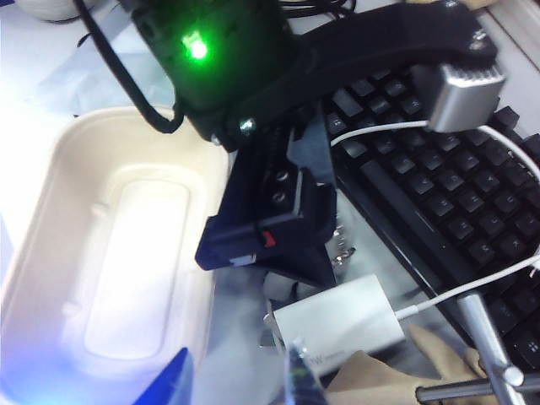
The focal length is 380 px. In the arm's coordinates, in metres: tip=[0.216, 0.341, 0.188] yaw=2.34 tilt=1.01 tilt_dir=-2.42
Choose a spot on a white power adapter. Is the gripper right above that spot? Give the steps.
White power adapter: at (349, 318)
Spot straight below the gripper: (241, 375)
Gap right in the image ≈ 0.061 m
Gap up in the image ≈ 0.031 m
Image right, in the arm's axes = (cos(yaw), sin(yaw)) = (cos(2.34), sin(2.34)) = (-0.696, 0.718)
Image up, in the arm's axes = (-sin(yaw), cos(yaw)) = (-0.718, -0.696)
Move = gap right * image right + gap up * image up = 0.061 * (-0.696, 0.718) + 0.031 * (-0.718, -0.696) = (-0.065, 0.022) m
Target = tip + move = (0.216, 0.341) + (-0.065, 0.022) = (0.151, 0.363) m
Length of the move = sqrt((-0.065)^2 + 0.022^2) = 0.069 m
Lined up (within 0.02 m)? 0.069 >= 0.02, so no
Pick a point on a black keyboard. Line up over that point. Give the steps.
Black keyboard: at (452, 204)
Spot straight below the gripper: (241, 375)
Gap right in the image ≈ 0.138 m
Gap up in the image ≈ 0.110 m
Image right, in the arm's axes = (cos(yaw), sin(yaw)) = (cos(2.34), sin(2.34)) = (-0.696, 0.718)
Image up, in the arm's axes = (-sin(yaw), cos(yaw)) = (-0.718, -0.696)
Move = gap right * image right + gap up * image up = 0.138 * (-0.696, 0.718) + 0.110 * (-0.718, -0.696) = (-0.175, 0.023) m
Target = tip + move = (0.216, 0.341) + (-0.175, 0.023) = (0.041, 0.364) m
Length of the move = sqrt((-0.175)^2 + 0.023^2) = 0.177 m
Lined up already (within 0.02 m)? 0.177 >= 0.02, so no
